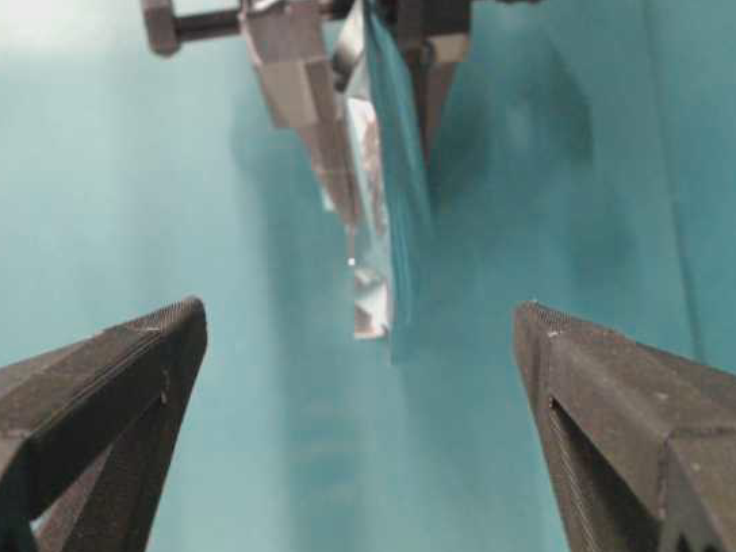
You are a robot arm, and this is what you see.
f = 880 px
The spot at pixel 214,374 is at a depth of 0.389 metres.
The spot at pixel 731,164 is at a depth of 0.410 metres.
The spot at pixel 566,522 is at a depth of 0.124 metres.
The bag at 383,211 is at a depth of 0.255 metres.
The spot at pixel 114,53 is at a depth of 0.406 metres.
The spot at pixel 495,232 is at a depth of 0.402 metres.
